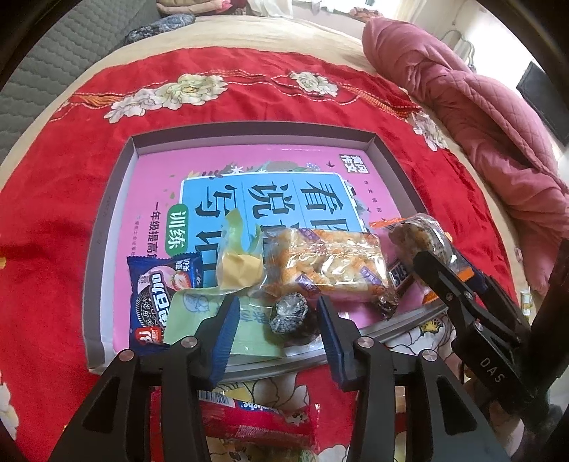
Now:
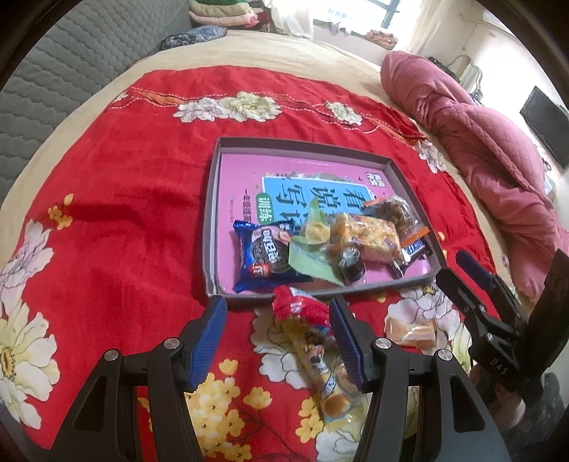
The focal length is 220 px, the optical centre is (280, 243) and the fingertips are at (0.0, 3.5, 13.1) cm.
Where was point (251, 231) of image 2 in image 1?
[140, 274]
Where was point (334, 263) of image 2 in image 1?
[267, 320]
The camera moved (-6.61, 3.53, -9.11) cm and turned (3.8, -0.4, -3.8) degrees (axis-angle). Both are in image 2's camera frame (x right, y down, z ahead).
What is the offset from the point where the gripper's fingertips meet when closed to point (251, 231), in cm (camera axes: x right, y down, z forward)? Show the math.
In image 1: (140, 274)
Lens distortion: too large to triangulate
Depth: about 21.3 cm
Right of the camera = (x - centre x) * depth / focal length = (251 - 280) * 21.3 / 220 = -2.8 cm
Down from the camera = (y - centre y) * depth / focal length = (231 - 243) * 21.3 / 220 = -1.2 cm
From the fingertips = (right, down, depth) - fingertips = (-2.8, -1.2, 21.3) - (0.0, 3.5, 13.1) = (-2.8, -4.7, 8.2) cm
Between the fingers? no
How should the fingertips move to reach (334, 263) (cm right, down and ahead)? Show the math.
In image 1: (267, 320)
Lens distortion: small
Corrected for the turn = (267, 320) rotated by (-3.8, 0.4, 3.8) degrees = (263, 336)
Shift in y = 336 - 263 = 73 px
Pixels from centre = 336 - 243 = 93 px
Depth = (focal length * move down - pixels from centre * move ahead) / shift = (220 * 3.53 - 93 * (-9.11)) / 73 = (776.6 - (-847.23)) / 73 = 1623.83 / 73 = 22.2 cm
Right of the camera: about 5.6 cm
Down from the camera: about 2.1 cm
From the fingertips = (right, down, depth) - fingertips = (5.6, 2.1, 22.2) - (0.0, 3.5, 13.1) = (5.6, -1.4, 9.1) cm
Between the fingers? no
